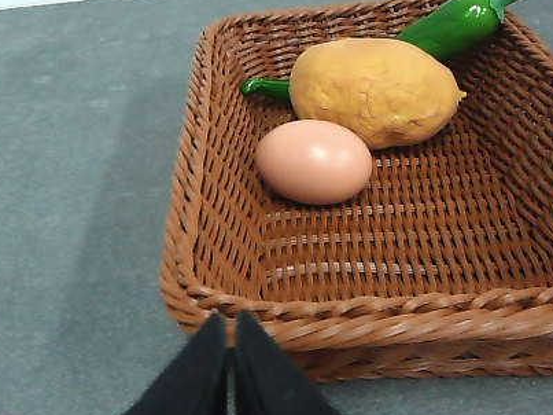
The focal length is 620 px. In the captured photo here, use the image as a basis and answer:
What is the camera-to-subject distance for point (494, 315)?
197 millimetres

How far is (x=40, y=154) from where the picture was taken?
41.0cm

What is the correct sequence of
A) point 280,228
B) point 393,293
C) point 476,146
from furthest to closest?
1. point 476,146
2. point 280,228
3. point 393,293

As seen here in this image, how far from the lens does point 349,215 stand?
0.321 m

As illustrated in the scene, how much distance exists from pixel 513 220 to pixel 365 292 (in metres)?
0.089

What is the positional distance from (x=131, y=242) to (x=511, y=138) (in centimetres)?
21.1

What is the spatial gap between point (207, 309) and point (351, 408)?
77 millimetres

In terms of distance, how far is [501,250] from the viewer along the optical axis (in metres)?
0.298

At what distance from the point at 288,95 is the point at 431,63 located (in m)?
0.080

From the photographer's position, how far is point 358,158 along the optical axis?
0.310m

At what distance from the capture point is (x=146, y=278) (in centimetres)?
30.6

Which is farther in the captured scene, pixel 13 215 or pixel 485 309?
pixel 13 215

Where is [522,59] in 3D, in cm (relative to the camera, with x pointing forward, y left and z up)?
(35.1, -13.4, 8.1)

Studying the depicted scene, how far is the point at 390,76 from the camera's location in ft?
1.086

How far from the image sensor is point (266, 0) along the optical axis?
2.095ft

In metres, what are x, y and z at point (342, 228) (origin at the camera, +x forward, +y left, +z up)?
(0.313, -0.032, -0.010)

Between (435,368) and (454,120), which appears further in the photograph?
(454,120)
